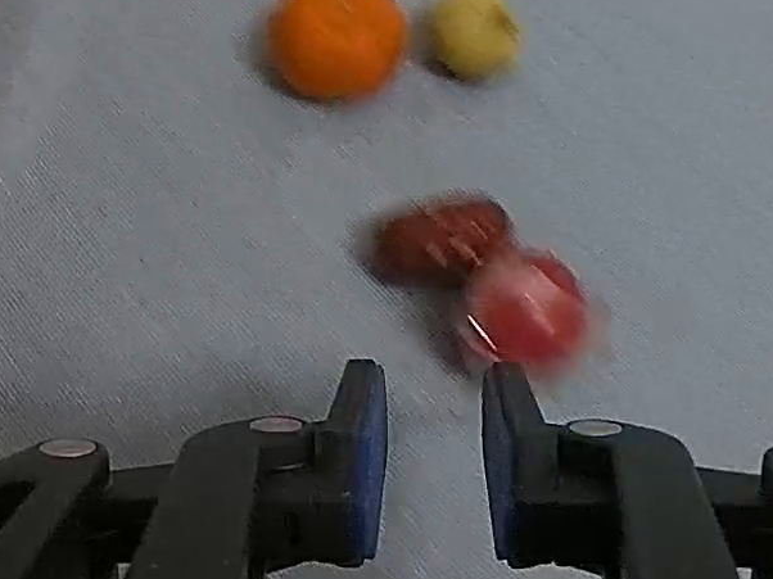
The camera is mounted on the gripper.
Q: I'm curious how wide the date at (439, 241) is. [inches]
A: Approx. 0.9 inches.
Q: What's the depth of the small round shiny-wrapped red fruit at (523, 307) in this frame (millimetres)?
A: Approx. 211 millimetres.
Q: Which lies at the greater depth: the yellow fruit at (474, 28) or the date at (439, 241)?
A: The yellow fruit.
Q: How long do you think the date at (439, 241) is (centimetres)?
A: Approx. 3.5 centimetres.
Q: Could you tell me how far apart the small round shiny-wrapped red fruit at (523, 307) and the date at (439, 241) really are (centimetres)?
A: Approx. 2.7 centimetres.
